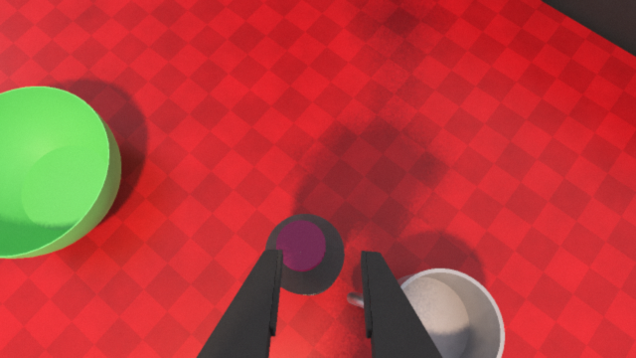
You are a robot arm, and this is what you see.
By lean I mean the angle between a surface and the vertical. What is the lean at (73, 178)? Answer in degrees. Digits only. 90
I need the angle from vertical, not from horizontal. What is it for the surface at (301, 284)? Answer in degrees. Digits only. 27
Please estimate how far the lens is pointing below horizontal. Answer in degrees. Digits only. 74
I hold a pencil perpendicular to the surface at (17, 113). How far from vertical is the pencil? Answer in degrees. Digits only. 72
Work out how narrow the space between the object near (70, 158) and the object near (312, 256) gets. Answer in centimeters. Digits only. 15
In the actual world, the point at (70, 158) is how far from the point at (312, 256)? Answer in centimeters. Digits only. 32
